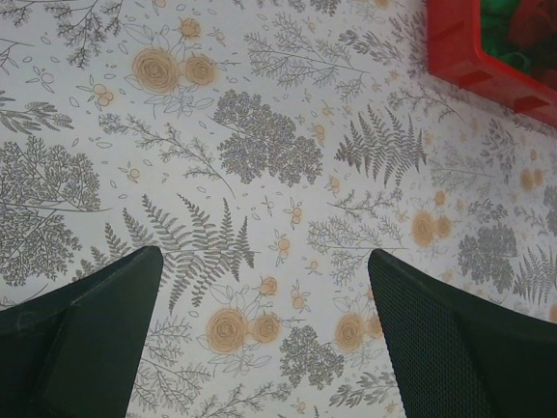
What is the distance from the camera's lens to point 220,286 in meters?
0.34

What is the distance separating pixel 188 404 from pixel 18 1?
34.3 cm

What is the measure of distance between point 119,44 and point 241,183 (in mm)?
157

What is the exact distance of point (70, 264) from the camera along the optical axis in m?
0.28

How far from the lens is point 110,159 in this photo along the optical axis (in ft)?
0.98

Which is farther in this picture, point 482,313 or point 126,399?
point 126,399

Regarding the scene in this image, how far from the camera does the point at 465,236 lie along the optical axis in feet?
1.76

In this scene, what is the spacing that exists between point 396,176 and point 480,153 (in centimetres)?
19.0

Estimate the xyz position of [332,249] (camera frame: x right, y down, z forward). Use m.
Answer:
(0.058, 0.043, 0.409)

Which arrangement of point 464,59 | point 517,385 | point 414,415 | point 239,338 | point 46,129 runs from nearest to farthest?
point 517,385 < point 414,415 < point 46,129 < point 239,338 < point 464,59

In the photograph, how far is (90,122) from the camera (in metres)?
0.29

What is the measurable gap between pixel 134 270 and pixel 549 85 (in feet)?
2.10

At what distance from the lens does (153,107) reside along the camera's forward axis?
0.32 m

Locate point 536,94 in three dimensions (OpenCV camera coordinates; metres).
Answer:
(0.358, -0.160, 0.534)

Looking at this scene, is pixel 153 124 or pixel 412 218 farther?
pixel 412 218

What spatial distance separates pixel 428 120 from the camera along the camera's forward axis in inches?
20.13

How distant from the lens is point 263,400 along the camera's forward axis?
13.81 inches

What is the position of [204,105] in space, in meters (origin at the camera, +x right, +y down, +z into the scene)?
(-0.068, -0.094, 0.344)

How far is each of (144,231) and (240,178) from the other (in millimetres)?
102

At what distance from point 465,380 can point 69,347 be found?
0.09 meters

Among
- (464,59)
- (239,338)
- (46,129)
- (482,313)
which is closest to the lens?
(482,313)

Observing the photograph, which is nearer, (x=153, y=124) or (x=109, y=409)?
(x=109, y=409)

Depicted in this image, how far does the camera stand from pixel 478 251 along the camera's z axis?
1.802ft
